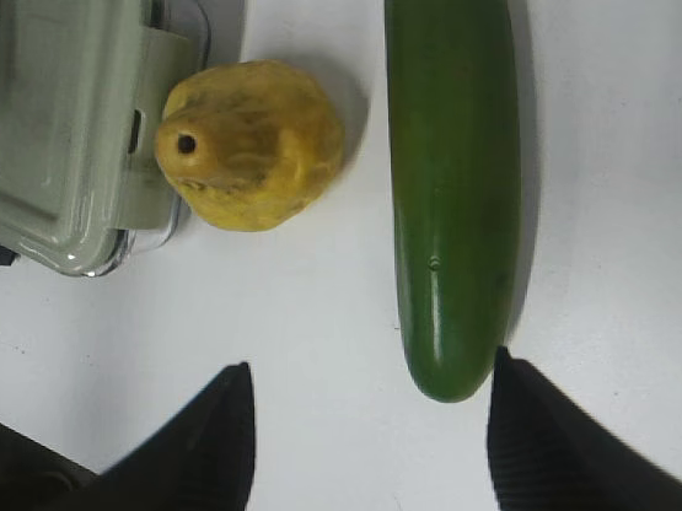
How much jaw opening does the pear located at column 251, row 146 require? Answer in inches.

Edge to edge, the pear located at column 251, row 146 spans 2.8 in.

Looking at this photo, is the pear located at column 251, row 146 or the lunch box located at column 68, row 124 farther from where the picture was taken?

Comparing how far the pear located at column 251, row 146 and the lunch box located at column 68, row 124 are from the camera, the farther is the lunch box.

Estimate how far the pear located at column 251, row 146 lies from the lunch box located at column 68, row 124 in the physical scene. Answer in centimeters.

Between the lunch box located at column 68, row 124 and the pear located at column 251, row 146, the distance is 9.9 cm.

